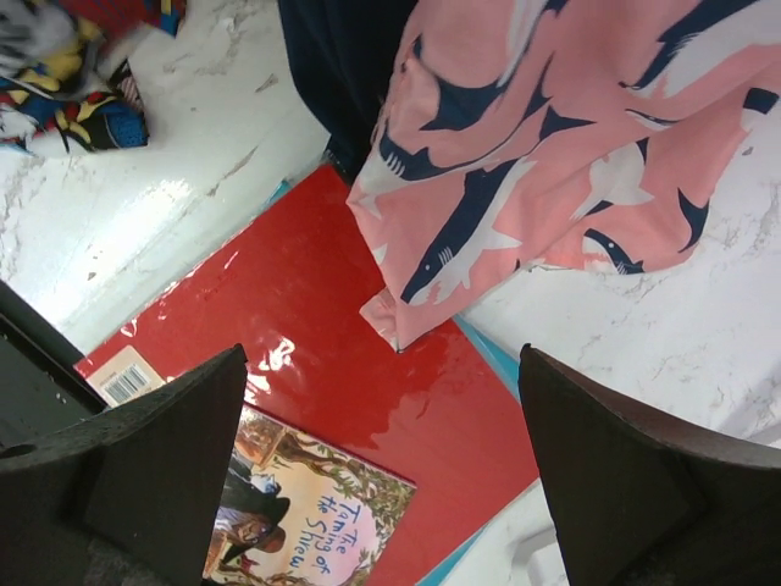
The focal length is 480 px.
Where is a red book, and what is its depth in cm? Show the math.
Position in the image: (427, 412)
Edge pixels: (201, 265), (448, 552)
Size in pixels = sqrt((448 - 201)**2 + (552 - 265)**2) = 379 px
Actual size ~ 30.0 cm
Depth = focal length * actual size / size in pixels = 480 * 30.0 / 379 = 38.0 cm
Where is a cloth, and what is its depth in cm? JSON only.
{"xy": [61, 109], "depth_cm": 33.1}
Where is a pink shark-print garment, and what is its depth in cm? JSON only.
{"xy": [565, 133], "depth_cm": 29.9}
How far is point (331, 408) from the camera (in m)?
0.364
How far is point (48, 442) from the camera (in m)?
0.081
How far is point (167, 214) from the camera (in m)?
0.362
